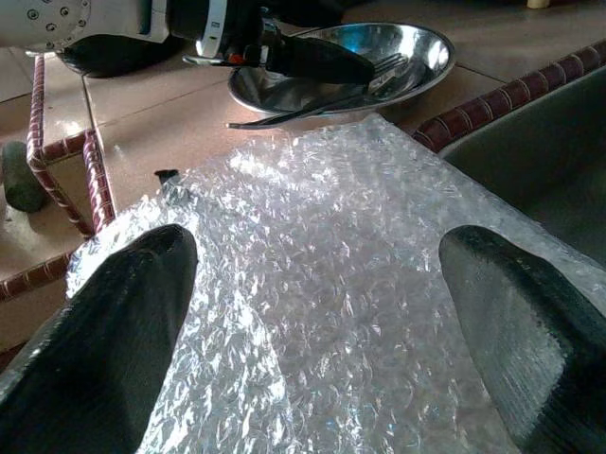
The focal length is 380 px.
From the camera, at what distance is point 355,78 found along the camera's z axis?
0.974ft

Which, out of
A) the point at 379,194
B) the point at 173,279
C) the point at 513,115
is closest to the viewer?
the point at 173,279

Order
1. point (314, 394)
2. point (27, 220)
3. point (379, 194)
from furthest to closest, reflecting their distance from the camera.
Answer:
point (27, 220) > point (379, 194) > point (314, 394)

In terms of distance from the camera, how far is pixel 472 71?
306 mm

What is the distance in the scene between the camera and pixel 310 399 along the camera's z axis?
4.28 inches

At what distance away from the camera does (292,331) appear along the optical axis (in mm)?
127

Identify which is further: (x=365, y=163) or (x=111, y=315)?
(x=365, y=163)

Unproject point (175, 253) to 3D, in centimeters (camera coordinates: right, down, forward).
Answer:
(-2.9, 0.8, 8.8)

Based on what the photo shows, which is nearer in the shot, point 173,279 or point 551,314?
point 551,314

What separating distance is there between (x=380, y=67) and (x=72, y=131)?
11.32 inches

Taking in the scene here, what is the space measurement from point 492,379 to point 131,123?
35.3 cm

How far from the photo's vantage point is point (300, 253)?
0.503 feet

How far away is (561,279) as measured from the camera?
0.068m

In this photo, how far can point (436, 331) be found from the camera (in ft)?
0.376

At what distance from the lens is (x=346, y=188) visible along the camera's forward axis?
0.177 m

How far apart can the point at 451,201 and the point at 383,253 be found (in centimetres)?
3.8

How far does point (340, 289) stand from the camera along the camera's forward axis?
135 millimetres

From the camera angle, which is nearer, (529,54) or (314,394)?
(314,394)

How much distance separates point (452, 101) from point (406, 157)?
0.127 metres

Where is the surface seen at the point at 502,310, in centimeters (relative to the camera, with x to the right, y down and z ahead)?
(3.8, 1.8, 7.2)

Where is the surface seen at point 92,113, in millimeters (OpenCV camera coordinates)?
(-213, -106, 382)

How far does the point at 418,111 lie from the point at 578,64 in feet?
0.456
